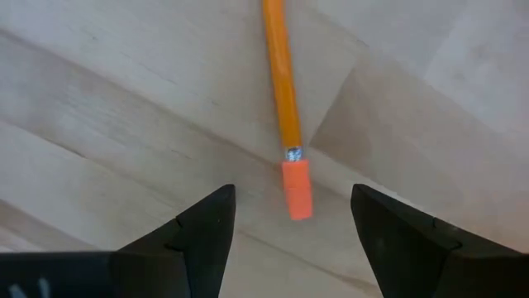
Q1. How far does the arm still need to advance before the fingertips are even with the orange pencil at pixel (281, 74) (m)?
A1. 0.013 m

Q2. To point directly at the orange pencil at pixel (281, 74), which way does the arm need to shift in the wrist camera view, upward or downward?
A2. up

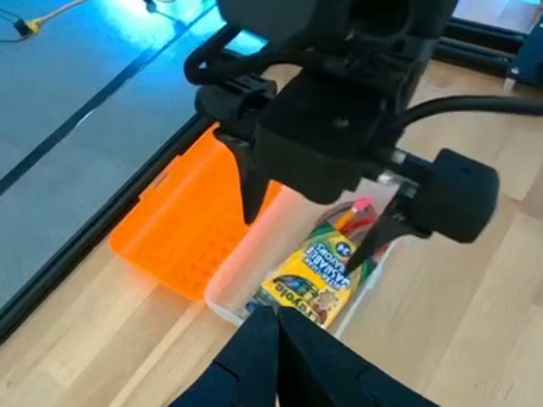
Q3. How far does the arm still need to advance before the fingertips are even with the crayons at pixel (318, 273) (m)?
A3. 0.302 m

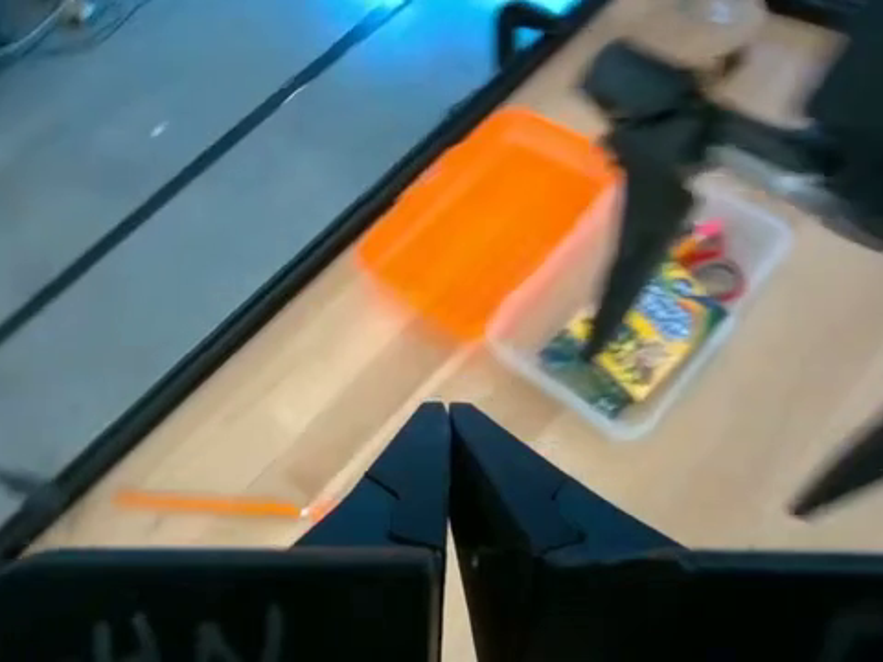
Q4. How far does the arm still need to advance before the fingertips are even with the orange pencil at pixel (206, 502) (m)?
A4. 0.287 m

